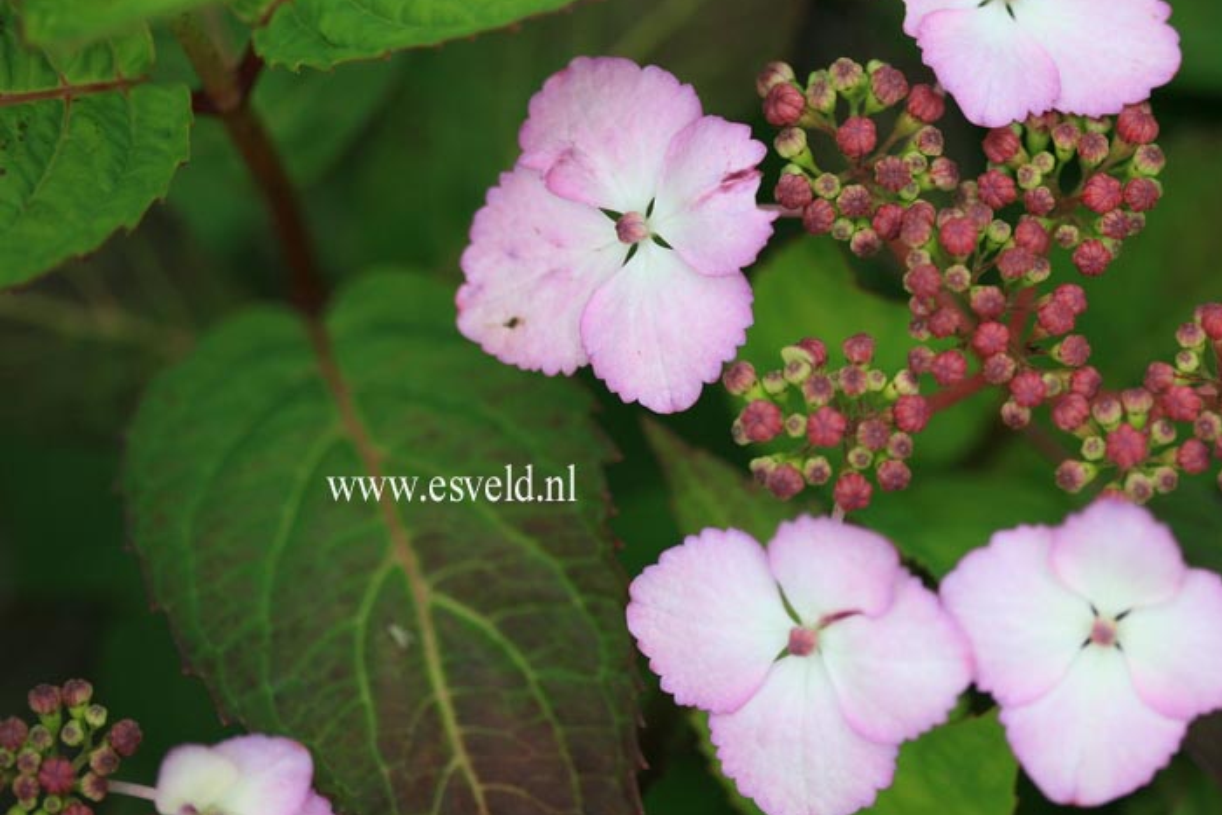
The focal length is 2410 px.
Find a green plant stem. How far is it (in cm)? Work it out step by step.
Pixel: (257, 159)
Endpoints: (187, 16), (320, 309)
Size in pixels = √((320 − 187)² + (309 − 16)²) = 322 px
True size ≈ 3.2 cm
Depth = focal length × true size ÷ size in pixels = 2410 × 3.2 ÷ 322 = 24.0 cm
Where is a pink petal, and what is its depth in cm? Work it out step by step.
Pixel: (535, 273)
Endpoints: (519, 367), (542, 178)
Size in pixels = √((542 − 519)² + (367 − 178)²) = 190 px
True size ≈ 1.7 cm
Depth = focal length × true size ÷ size in pixels = 2410 × 1.7 ÷ 190 = 21.6 cm
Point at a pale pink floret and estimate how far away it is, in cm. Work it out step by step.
Pixel: (618, 236)
Endpoints: (597, 374), (646, 68)
Size in pixels = √((646 − 597)² + (374 − 68)²) = 310 px
True size ≈ 2.7 cm
Depth = focal length × true size ÷ size in pixels = 2410 × 2.7 ÷ 310 = 21.0 cm
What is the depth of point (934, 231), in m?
0.214
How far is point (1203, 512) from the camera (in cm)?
23.9
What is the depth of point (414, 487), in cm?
23.4
